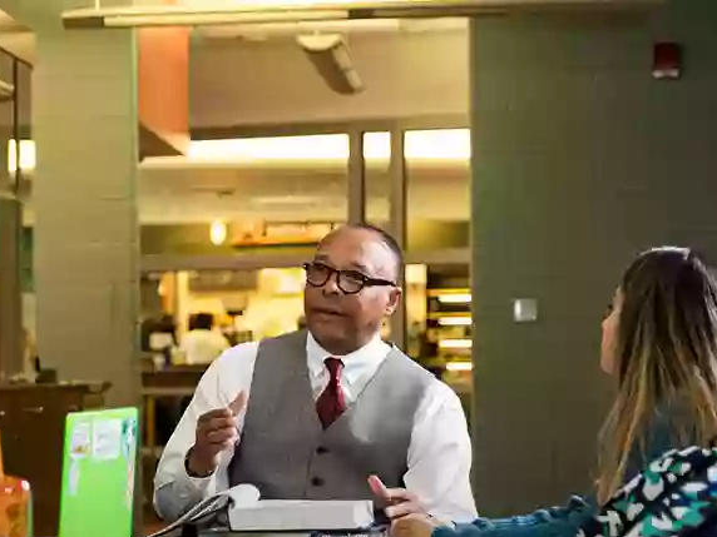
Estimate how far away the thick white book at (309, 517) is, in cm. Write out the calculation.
Opposite edges: (227, 515), (374, 515)
Real size ≈ 25.0 cm
Size in the image = 374 - 227 = 147 px
Focal length ≈ 1930 px
Distance from the camera = focal length · real size / size in the image = 1930 · 25.0 / 147 = 328.2 cm
